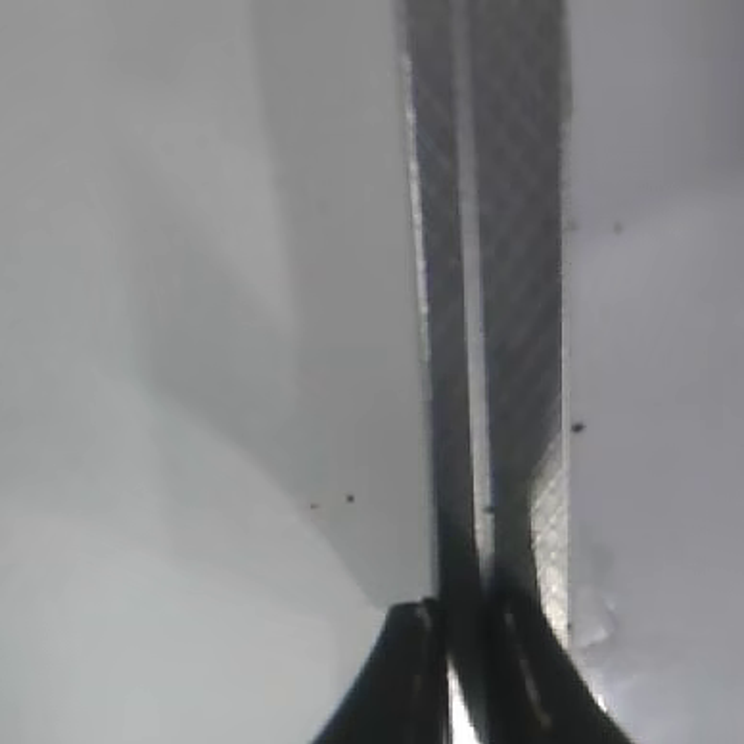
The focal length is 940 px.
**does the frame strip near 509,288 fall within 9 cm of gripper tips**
yes

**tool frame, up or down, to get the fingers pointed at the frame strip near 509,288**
up

